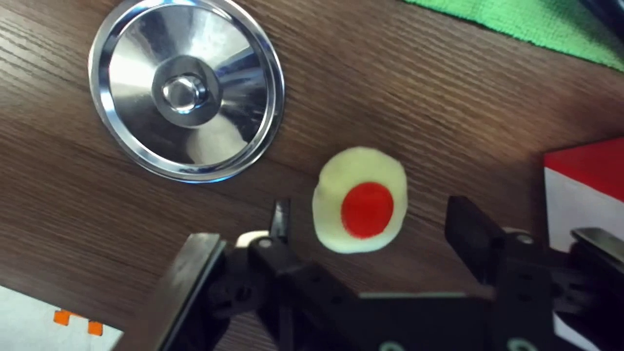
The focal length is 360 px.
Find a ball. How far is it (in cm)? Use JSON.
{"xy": [359, 200], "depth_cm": 17.7}
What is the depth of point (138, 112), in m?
0.188
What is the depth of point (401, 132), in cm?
18.9
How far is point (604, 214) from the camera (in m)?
0.147
